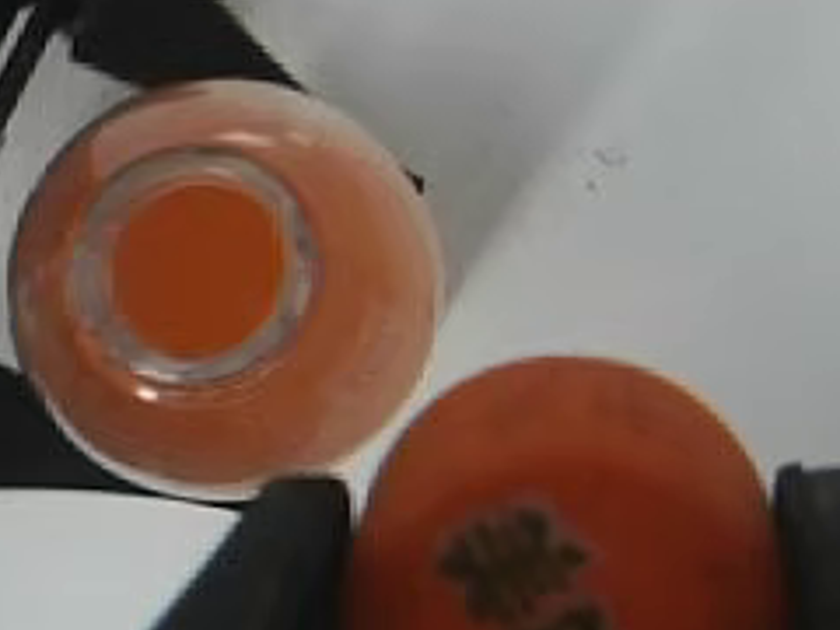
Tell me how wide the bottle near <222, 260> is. 0.058 m
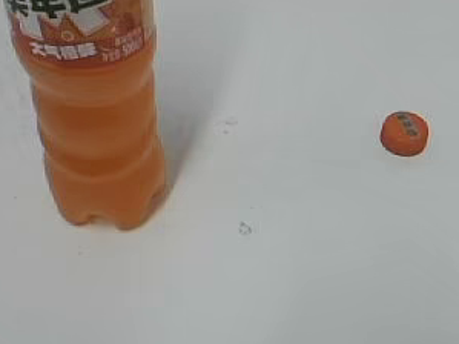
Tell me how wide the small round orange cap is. 0.030 m
